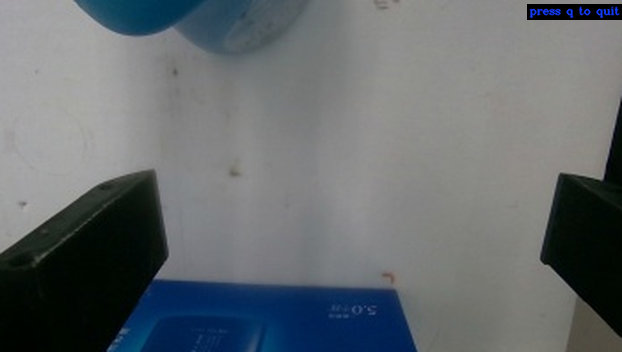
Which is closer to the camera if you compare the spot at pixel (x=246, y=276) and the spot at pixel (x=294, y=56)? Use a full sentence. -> Out of the spot at pixel (x=246, y=276) and the spot at pixel (x=294, y=56), closest to the camera is the spot at pixel (x=294, y=56).
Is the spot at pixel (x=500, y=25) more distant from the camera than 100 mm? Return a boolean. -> true
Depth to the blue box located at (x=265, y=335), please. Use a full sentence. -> The camera is separated from the blue box located at (x=265, y=335) by 234 mm.
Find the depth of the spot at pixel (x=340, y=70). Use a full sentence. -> The depth of the spot at pixel (x=340, y=70) is 246 mm.
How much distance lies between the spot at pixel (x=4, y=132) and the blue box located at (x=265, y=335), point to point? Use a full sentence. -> A straight line from the spot at pixel (x=4, y=132) to the blue box located at (x=265, y=335) would be 221 mm long.
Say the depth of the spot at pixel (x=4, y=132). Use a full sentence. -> The scene depth at the spot at pixel (x=4, y=132) is 261 mm.
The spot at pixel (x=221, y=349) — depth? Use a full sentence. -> The camera is separated from the spot at pixel (x=221, y=349) by 221 mm.
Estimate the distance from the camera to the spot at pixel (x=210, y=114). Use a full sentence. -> Relative to the camera, the spot at pixel (x=210, y=114) sits at a depth of 255 mm.
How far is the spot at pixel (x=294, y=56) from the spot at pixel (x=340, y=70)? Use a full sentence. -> distance from the spot at pixel (x=294, y=56) to the spot at pixel (x=340, y=70) is roughly 31 mm
